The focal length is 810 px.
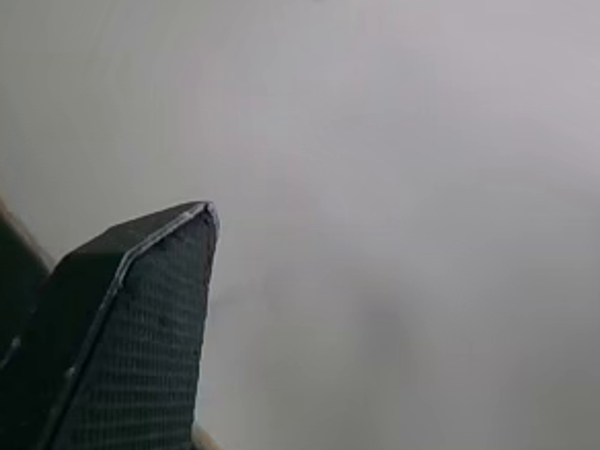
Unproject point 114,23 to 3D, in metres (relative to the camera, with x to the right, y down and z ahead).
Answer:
(-0.047, -0.051, 0.211)

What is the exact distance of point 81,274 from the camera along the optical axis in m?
0.07

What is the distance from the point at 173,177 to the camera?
0.19 metres

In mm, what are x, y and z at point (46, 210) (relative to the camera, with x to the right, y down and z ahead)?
(-55, -3, 186)

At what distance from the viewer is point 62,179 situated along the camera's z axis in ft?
0.62

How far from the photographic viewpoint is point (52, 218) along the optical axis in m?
0.18

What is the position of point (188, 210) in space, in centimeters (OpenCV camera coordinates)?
(-1.3, -0.2, 9.8)

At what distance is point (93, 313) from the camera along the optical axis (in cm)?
7.0

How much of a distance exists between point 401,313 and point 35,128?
0.10m

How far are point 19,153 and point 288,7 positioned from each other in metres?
0.08

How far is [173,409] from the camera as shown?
8.5cm

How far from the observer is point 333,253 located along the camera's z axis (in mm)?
176

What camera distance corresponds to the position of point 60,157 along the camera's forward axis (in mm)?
192

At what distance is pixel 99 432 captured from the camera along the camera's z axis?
0.07 metres

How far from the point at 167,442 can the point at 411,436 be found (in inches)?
3.27
